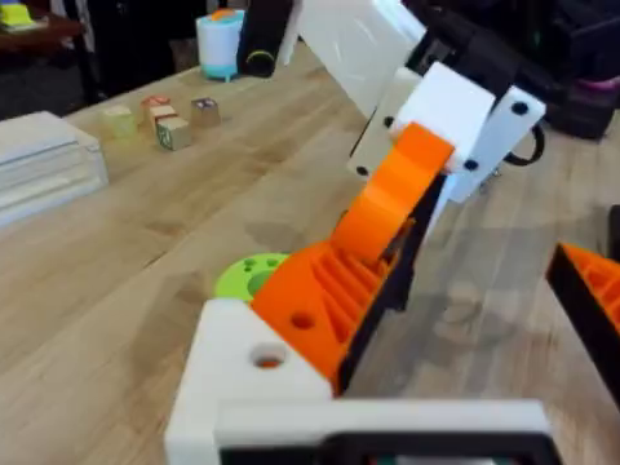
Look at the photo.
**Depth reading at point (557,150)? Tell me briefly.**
67.0 centimeters or so.

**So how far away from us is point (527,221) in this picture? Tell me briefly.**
Somewhere near 51.5 centimeters.

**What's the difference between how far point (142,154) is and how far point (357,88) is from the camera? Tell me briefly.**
31.5 centimeters.

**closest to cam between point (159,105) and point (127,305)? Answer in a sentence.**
Point (127,305) is nearer the lens.

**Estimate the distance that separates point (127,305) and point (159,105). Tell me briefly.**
34.5 centimeters or so.

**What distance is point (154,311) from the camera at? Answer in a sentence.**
It's about 38.0 centimeters away.

